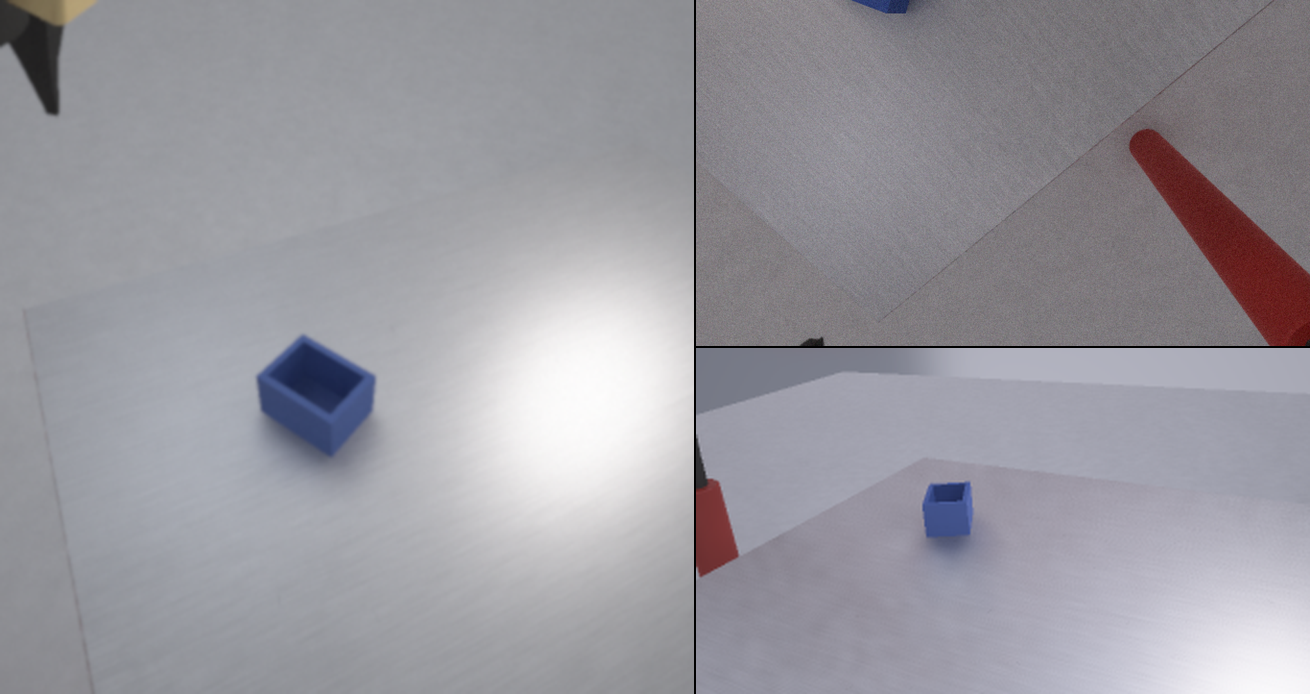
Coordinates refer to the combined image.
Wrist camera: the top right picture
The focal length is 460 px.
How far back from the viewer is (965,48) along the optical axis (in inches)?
16.95

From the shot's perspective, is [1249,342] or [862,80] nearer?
[862,80]

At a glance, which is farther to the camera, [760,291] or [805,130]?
[760,291]

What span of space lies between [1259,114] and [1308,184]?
9.92 inches

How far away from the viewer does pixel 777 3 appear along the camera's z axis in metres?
0.43

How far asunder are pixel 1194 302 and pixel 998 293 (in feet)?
1.95

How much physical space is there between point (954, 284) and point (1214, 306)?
79.3 centimetres

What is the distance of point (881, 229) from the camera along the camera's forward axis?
0.50 m

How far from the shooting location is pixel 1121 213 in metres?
1.32

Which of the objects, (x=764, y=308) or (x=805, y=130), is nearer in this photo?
(x=805, y=130)

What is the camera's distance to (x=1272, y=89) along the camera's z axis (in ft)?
3.90

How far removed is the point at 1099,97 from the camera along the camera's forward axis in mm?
439

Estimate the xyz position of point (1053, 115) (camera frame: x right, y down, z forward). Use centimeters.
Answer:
(4.9, -5.6, 44.6)

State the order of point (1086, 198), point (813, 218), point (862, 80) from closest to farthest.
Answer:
point (862, 80), point (813, 218), point (1086, 198)

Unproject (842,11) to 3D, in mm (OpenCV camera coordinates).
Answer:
(-148, -148, 426)

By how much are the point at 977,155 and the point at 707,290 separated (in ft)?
4.69

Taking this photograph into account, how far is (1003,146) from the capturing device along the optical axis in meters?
0.46

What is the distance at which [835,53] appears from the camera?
0.44 m

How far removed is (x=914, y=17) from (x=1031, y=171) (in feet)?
0.60

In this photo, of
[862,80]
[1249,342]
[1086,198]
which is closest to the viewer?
[862,80]

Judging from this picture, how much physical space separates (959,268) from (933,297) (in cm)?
13.5

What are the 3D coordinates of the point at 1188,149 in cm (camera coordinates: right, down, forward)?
(49.8, -6.3, 125.1)

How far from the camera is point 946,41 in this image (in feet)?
1.41
